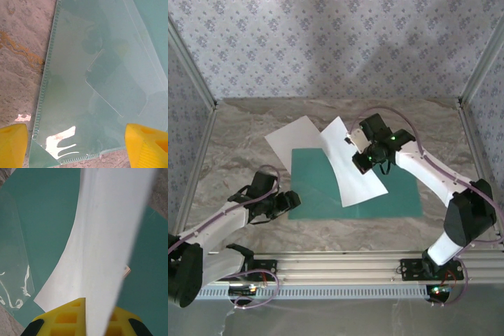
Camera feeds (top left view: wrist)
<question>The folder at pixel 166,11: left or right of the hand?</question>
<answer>Pretty sure it's right.</answer>
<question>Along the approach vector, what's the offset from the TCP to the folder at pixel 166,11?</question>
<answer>About 101 millimetres along the axis.</answer>
